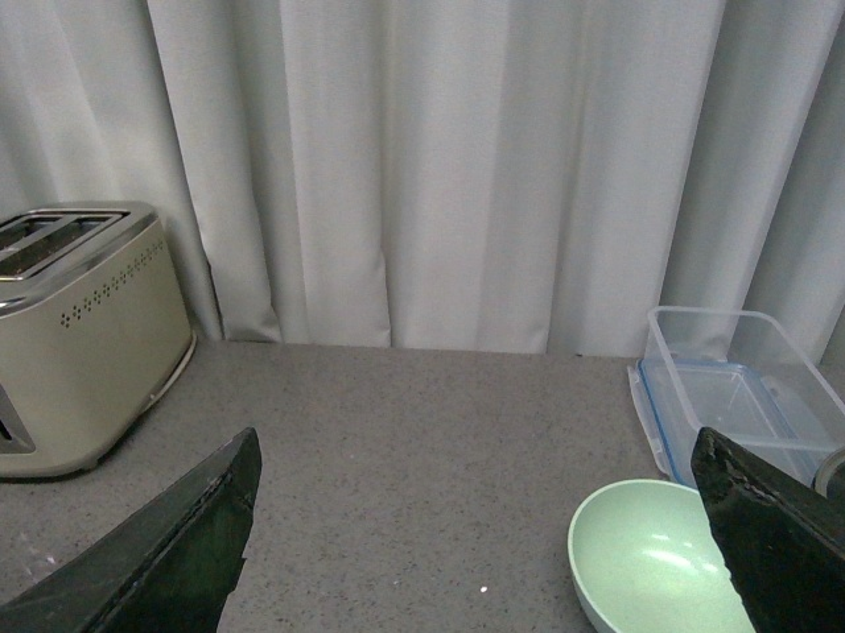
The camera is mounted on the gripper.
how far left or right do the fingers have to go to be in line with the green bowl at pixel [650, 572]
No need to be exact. Right: 16 centimetres
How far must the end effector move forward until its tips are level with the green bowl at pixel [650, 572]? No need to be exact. 16 centimetres
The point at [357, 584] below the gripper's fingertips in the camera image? Yes
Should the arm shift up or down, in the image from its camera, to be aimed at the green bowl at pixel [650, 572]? Down
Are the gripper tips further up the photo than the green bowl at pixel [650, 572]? Yes
